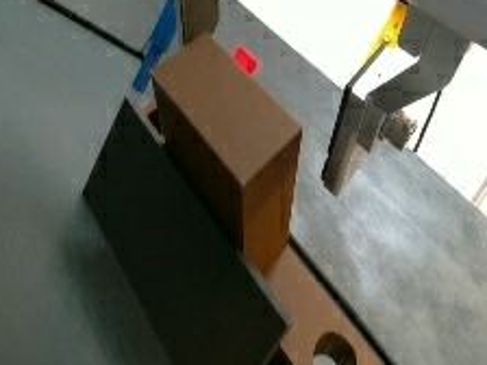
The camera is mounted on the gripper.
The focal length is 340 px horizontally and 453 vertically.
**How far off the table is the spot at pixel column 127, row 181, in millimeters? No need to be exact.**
25 millimetres

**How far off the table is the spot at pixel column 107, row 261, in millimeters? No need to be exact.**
0 millimetres

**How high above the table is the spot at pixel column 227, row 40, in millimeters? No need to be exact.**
92 millimetres

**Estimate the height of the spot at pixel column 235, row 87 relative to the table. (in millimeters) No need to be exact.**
88 millimetres

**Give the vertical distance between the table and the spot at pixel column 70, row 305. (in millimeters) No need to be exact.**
0 millimetres

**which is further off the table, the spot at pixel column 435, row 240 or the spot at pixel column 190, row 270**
The spot at pixel column 435, row 240

